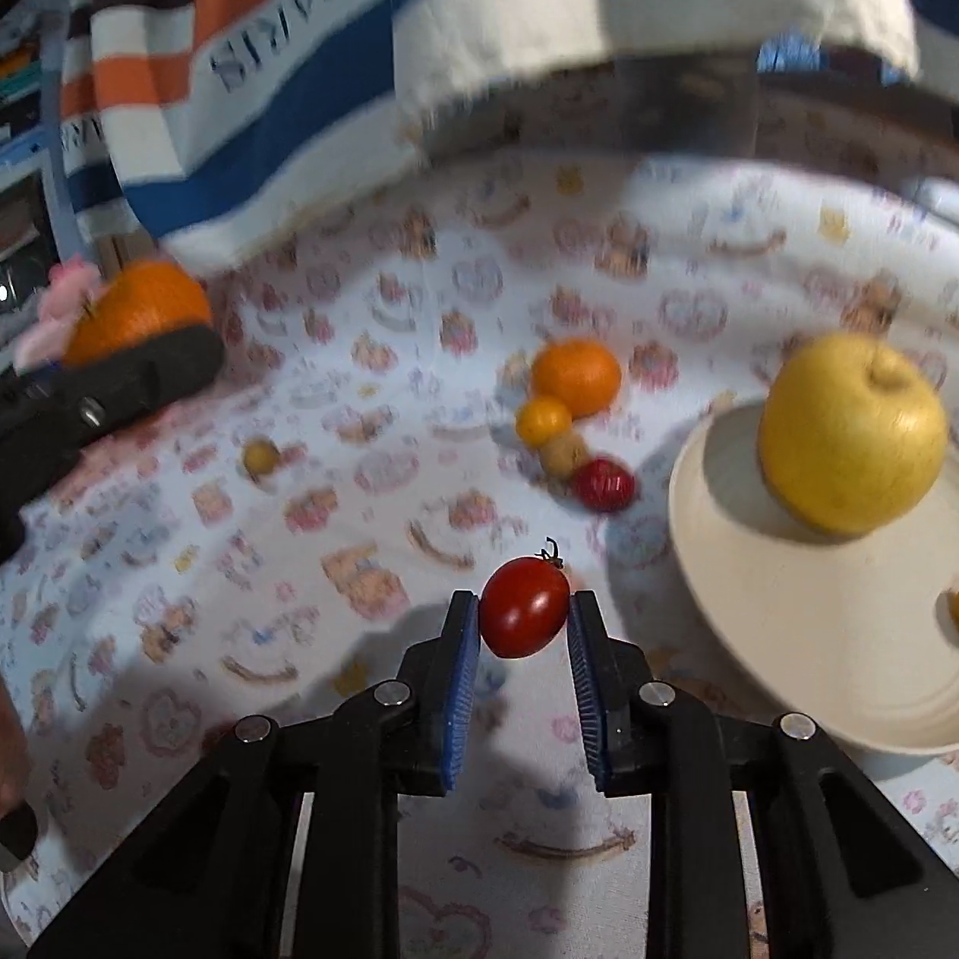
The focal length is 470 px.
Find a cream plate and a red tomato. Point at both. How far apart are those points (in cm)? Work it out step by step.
Cream plate: pixel (812, 656), depth ≈ 13.7 cm
Red tomato: pixel (525, 607), depth ≈ 11.3 cm
Offset in the image plane ≈ 10.9 cm
Depth offset = 13.7 − 11.3 = 2.4 cm
Distance = √(offset in the image plane² + depth offset²) = √(10.9² + 2.4²) = 11.2 cm
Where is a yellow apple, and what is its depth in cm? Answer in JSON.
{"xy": [853, 432], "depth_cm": 13.8}
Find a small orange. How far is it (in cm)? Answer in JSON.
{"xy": [574, 376], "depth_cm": 23.8}
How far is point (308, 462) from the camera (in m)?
0.255
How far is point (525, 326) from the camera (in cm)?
27.9
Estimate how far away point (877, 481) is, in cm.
13.6
